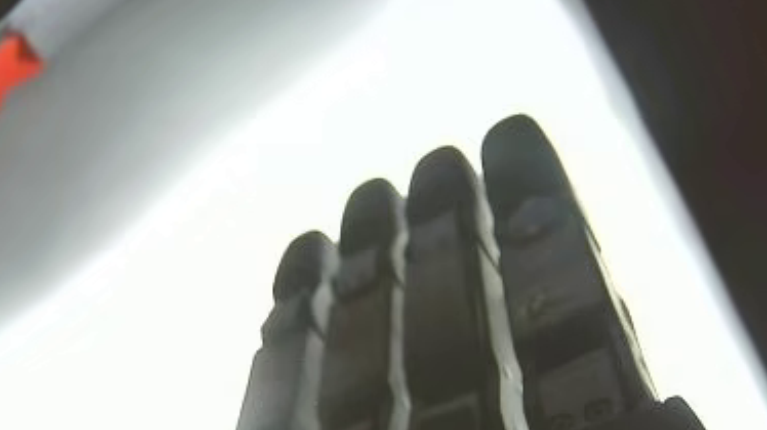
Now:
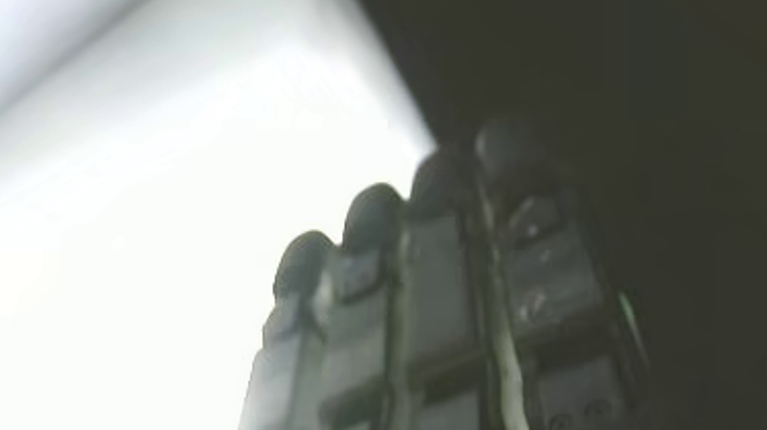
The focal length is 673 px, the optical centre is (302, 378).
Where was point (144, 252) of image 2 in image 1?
[306, 108]
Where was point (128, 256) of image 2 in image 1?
[290, 112]
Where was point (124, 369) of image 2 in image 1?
[277, 230]
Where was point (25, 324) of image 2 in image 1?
[184, 182]
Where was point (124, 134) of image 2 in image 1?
out of view
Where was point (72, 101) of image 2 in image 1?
out of view
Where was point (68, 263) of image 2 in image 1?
[231, 118]
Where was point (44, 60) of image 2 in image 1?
out of view
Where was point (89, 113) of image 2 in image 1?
out of view
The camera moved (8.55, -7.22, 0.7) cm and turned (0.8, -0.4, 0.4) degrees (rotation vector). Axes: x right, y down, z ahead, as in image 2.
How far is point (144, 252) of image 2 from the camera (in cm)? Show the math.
In image 1: (306, 108)
Lens distortion: small
Without the rotation = (306, 108) rotated by (-0.8, 0.4, -0.4) degrees = (309, 119)
Shift in x = 309 − 144 = 165 px
Pixels from centre = 309 − 302 = 7 px
Depth = (focal length × move right − pixels from centre × move ahead) / shift = (673 × 8.55 − 7 × 0.7) / 165 = (5754.15 − 4.9) / 165 = 5749.25 / 165 = 34.8 cm
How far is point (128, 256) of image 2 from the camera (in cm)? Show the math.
In image 1: (290, 112)
Lens distortion: small
Without the rotation = (290, 112) rotated by (-0.8, 0.4, -0.4) degrees = (293, 123)
Shift in x = 293 − 128 = 165 px
Pixels from centre = 293 − 302 = -9 px
Depth = (focal length × move right − pixels from centre × move ahead) / shift = (673 × 8.55 − (-9) × 0.7) / 165 = (5754.15 − (-6.3)) / 165 = 5760.45 / 165 = 34.9 cm
